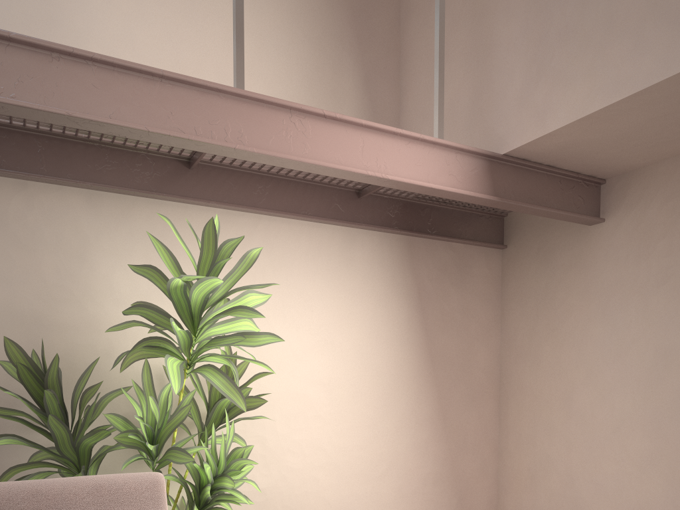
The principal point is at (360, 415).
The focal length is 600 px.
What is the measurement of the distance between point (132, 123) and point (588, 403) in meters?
2.42

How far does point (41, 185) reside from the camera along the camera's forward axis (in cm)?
243

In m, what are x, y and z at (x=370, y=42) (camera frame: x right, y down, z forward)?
(0.06, -2.01, 3.24)

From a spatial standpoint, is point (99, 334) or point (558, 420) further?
point (558, 420)

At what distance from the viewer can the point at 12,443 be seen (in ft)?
6.61

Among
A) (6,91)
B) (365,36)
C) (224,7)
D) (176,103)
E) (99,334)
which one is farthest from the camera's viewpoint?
(365,36)

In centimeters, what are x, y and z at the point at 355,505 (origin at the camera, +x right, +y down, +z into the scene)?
(-3, 48, 324)

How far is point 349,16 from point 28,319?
2267 millimetres

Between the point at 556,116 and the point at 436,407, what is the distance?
1.60m

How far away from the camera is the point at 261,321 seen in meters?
2.92

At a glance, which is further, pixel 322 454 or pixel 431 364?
pixel 431 364

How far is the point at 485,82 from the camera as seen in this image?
9.01 ft

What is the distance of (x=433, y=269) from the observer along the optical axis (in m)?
3.41

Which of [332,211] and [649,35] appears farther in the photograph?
[332,211]

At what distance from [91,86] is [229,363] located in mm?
1006

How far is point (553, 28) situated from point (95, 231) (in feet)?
6.69

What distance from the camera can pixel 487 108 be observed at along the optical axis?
274 centimetres

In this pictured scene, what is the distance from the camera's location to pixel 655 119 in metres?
2.30

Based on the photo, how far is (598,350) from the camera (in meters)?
3.06

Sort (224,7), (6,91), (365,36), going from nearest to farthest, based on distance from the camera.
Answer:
(6,91) → (224,7) → (365,36)

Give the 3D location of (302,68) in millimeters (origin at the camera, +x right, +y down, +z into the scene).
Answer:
(-294, -1764, 3059)

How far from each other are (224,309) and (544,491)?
6.90ft

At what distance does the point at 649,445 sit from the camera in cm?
283
